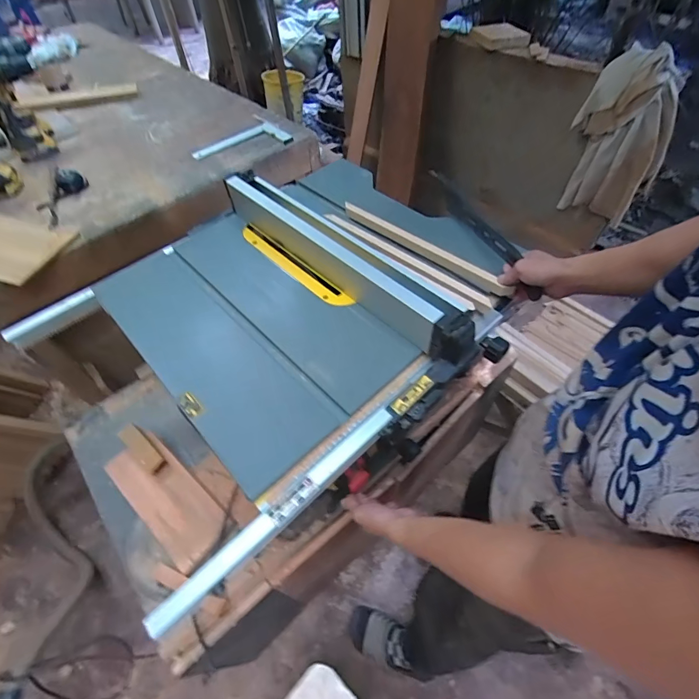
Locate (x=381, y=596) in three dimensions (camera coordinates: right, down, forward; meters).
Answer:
(0.098, 0.767, 1.175)

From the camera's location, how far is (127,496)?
0.797 meters

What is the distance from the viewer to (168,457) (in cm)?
83.7

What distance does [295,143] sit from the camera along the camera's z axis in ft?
3.694

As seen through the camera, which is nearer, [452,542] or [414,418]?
[452,542]

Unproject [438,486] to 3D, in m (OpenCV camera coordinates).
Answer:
(0.329, 0.505, 1.397)

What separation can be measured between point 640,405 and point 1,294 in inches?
45.17

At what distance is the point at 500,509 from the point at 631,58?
1.742 meters

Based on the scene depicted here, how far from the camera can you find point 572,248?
1.843 m

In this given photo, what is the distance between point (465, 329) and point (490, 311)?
0.130 meters

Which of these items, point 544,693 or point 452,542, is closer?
point 452,542

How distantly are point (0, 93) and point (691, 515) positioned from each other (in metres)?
1.644

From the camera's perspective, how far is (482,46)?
1716 millimetres

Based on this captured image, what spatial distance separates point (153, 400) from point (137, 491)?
0.844ft

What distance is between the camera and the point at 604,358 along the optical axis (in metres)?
0.409

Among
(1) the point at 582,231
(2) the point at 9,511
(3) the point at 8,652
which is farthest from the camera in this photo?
(1) the point at 582,231

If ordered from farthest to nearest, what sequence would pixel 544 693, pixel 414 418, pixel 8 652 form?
pixel 8 652
pixel 544 693
pixel 414 418

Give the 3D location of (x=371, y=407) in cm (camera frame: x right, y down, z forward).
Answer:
(3.3, 8.8, 57.6)

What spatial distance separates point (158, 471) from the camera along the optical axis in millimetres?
819

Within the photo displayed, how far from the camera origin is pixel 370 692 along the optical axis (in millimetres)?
1054

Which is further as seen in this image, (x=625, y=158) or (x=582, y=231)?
(x=582, y=231)

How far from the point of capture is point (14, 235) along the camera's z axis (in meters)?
0.920

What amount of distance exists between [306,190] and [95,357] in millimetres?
867
